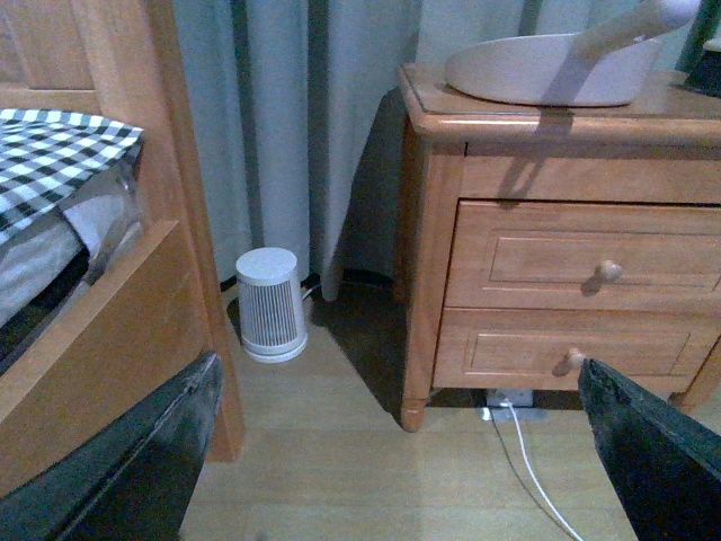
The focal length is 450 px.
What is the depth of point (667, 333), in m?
0.560
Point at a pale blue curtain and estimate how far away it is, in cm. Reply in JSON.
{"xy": [293, 124], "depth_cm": 76.3}
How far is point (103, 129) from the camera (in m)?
0.382
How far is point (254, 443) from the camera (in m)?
0.707
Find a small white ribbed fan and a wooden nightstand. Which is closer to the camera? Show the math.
Small white ribbed fan: at (270, 306), depth ≈ 81.1 cm
Wooden nightstand: at (562, 259), depth ≈ 51.7 cm
Depths: 51.7 < 81.1
Answer: wooden nightstand
